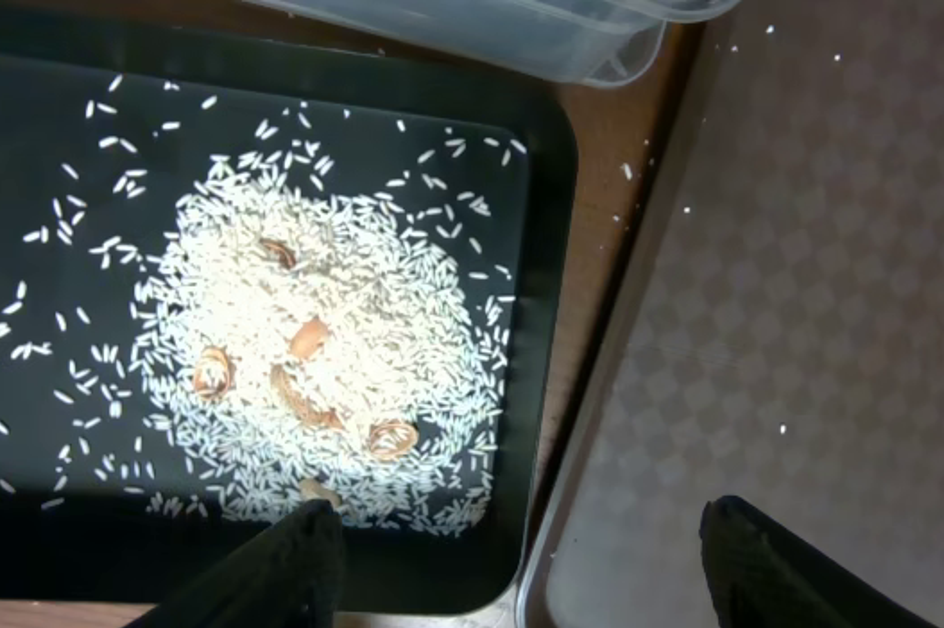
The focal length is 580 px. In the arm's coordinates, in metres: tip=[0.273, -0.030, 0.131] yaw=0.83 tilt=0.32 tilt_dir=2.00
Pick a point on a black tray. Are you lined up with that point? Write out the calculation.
Black tray: pixel (102, 553)
Where the gripper would land: (471, 351)
Error right in the picture ≈ -0.141 m
Error up in the picture ≈ -0.077 m
Picture right, in the arm's axes = (cos(yaw), sin(yaw)) = (cos(0.83), sin(0.83)) = (0.675, 0.738)
Picture up, in the arm's axes = (-sin(yaw), cos(yaw)) = (-0.738, 0.675)
Move = error right · picture right + error up · picture up = -0.141 · (0.675, 0.738) + (-0.077) · (-0.738, 0.675) = (-0.038, -0.156) m
New position = tip + move = (0.273, -0.030) + (-0.038, -0.156) = (0.235, -0.186) m
Length of the move = √((-0.038)² + (-0.156)²) = 0.161 m
Lined up (within 0.02 m)? 0.161 ≥ 0.02, so no
